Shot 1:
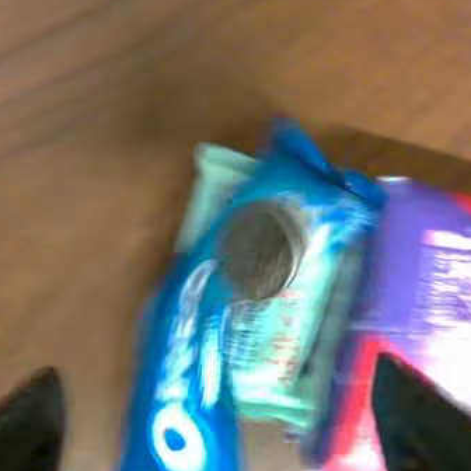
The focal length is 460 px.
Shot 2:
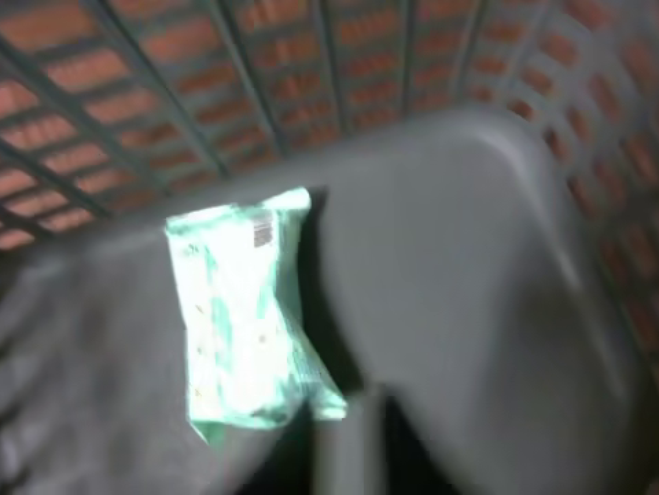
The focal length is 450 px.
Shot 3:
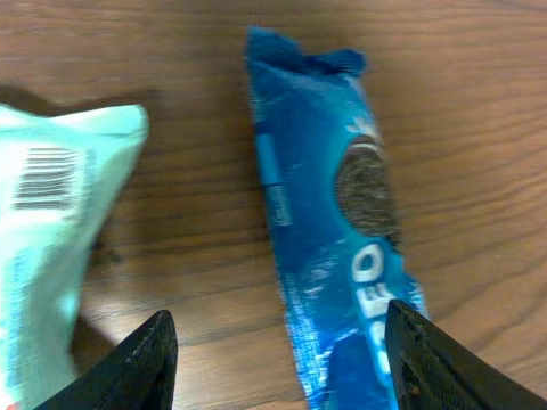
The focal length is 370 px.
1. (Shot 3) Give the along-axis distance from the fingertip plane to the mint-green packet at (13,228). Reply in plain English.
12 millimetres forward.
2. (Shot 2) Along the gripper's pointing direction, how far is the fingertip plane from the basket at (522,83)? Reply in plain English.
Roughly 171 millimetres.
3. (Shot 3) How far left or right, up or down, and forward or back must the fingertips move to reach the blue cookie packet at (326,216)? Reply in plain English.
Travel 19 millimetres to the right, 14 millimetres up and 42 millimetres forward.
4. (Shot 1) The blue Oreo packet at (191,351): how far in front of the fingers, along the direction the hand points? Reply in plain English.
That'd be 81 millimetres.
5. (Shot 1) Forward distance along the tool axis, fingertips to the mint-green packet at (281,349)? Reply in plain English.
86 millimetres.
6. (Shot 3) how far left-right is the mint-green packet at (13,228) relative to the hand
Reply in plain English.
My estimate is 67 millimetres to the left.
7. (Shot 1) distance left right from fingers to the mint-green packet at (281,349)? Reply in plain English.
32 millimetres to the right, roughly.
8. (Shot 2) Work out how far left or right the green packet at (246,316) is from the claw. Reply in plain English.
About 50 millimetres to the left, I think.
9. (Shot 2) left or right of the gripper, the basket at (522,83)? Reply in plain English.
That's right.
